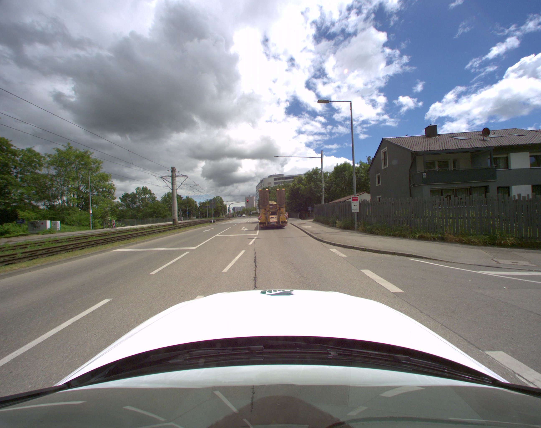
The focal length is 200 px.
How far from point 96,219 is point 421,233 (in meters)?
37.0

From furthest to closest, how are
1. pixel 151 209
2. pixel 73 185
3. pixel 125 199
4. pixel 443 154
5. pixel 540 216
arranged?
pixel 125 199
pixel 151 209
pixel 73 185
pixel 443 154
pixel 540 216

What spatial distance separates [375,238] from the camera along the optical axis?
945 centimetres

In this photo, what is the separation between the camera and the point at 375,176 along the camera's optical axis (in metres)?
24.7

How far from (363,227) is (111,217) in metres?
40.5

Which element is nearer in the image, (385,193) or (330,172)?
(385,193)

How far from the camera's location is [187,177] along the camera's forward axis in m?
29.9

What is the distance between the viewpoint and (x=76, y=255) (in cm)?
727

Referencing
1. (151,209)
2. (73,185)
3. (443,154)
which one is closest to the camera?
(443,154)

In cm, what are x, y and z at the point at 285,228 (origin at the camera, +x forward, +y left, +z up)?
(1809, -100, -137)

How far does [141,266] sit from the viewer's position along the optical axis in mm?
6017

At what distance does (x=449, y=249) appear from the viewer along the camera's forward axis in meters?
7.37

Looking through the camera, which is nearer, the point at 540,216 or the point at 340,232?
the point at 540,216

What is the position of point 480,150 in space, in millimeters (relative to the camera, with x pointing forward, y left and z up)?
(16653, -16933, 5008)

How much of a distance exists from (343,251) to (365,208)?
18.4 ft

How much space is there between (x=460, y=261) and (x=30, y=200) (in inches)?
1818

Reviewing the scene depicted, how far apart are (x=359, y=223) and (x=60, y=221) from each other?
1479 inches

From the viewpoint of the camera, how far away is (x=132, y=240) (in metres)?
11.9

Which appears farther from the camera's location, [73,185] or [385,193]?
[73,185]

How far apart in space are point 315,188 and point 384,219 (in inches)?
857

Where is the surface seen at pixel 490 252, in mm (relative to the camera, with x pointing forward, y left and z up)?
(6819, -7274, -1329)

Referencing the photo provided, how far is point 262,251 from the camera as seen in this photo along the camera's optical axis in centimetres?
784

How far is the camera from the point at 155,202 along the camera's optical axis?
56.7 metres
